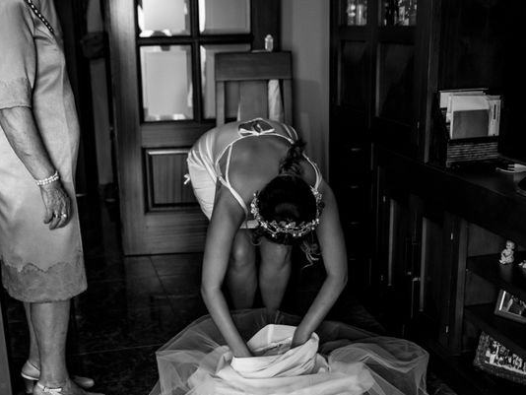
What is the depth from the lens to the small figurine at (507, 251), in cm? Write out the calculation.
Opposite edges: (511, 240), (505, 264)
Actual span parallel to the image plane ≈ 7.9 cm
Span in the image = √((511 - 505)² + (264 - 240)²) = 25 px
Focal length ≈ 740 px
Distance = focal length × actual span / span in the image = 740 × 7.9 / 25 = 233.8 cm
